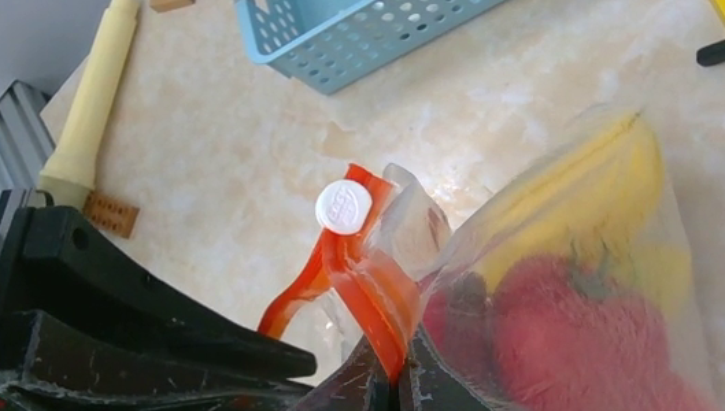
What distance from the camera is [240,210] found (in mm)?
532

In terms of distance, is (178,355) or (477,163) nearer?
(178,355)

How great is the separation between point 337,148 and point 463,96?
0.370 ft

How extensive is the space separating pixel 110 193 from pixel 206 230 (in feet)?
0.453

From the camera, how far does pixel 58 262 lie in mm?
189

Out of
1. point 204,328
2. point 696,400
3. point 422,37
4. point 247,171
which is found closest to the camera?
point 204,328

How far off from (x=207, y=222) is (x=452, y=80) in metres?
0.251

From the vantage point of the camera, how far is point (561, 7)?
434 mm

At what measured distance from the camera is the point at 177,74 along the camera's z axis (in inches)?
24.15

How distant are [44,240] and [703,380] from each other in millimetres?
337

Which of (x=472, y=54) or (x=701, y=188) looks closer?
(x=701, y=188)

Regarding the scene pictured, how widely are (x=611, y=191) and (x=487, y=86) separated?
149 mm

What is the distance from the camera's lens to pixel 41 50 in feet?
2.412

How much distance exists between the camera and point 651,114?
383 mm

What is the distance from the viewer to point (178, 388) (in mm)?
207

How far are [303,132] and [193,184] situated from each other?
12.3cm

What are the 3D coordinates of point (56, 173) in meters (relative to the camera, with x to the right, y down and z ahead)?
(-0.292, -0.030, 0.597)

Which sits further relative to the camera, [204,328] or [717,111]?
[717,111]

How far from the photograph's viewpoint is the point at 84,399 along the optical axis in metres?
0.184

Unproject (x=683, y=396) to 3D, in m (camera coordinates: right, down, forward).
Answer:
(0.180, 0.107, 0.312)

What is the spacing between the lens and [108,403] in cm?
18.9

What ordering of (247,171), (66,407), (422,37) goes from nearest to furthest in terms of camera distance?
1. (66,407)
2. (422,37)
3. (247,171)

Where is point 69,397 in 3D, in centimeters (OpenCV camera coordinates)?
(-8.7, 5.7, 18.0)
